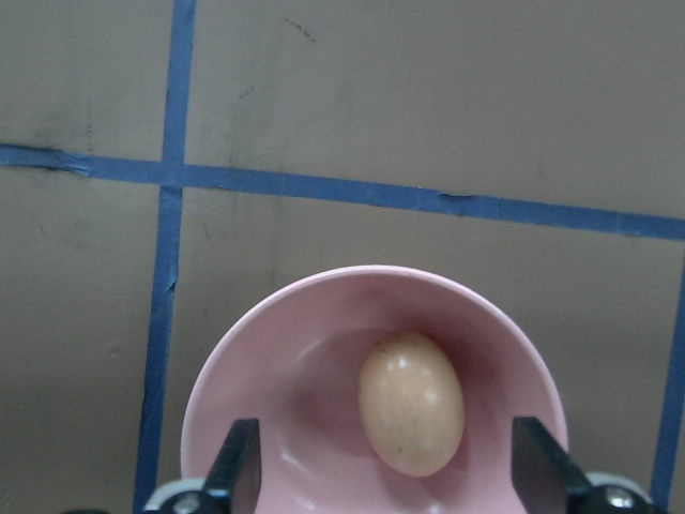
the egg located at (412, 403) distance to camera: 0.192 meters.
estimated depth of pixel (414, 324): 0.209 meters.
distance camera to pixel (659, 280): 0.223 meters.
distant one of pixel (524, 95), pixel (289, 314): Pixel (524, 95).
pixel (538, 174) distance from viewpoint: 0.222 meters.
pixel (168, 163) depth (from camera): 0.224 meters.
